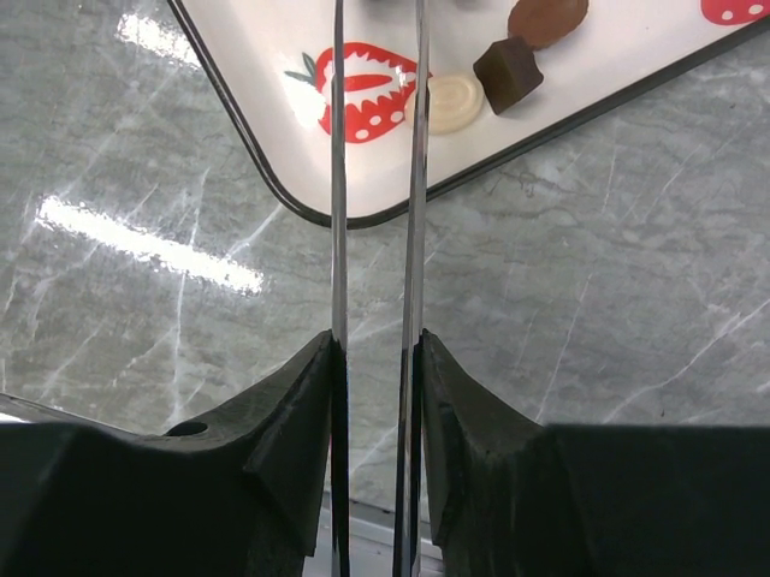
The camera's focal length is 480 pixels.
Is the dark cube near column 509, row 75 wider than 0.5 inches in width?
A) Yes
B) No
A
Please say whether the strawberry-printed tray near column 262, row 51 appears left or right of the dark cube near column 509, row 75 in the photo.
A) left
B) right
A
